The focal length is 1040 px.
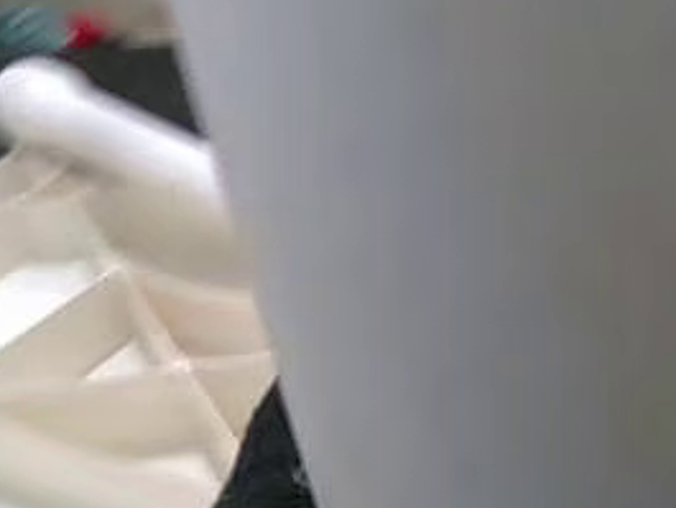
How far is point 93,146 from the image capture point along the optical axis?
43.1 cm

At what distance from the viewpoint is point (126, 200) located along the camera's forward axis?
414 millimetres

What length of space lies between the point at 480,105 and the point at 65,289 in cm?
33.5

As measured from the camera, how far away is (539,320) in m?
0.055

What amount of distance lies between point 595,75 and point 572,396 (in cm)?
1.8

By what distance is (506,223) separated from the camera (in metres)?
0.053

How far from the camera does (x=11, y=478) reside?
0.297m

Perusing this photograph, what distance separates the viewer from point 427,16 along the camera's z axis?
0.049 m

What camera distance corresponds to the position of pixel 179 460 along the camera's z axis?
30.3 centimetres

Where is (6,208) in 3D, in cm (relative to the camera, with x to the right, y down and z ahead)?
(-11.9, -1.7, 40.3)

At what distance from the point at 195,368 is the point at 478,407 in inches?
10.97

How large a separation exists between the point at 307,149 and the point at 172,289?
318mm

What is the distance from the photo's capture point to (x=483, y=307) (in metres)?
0.055

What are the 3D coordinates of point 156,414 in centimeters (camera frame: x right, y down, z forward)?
(-5.3, 4.8, 31.8)

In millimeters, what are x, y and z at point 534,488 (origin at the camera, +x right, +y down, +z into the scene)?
(11, 13, 57)

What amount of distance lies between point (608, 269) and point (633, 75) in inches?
0.41

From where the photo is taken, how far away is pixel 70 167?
431 mm

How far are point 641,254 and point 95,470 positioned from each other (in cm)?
26.5
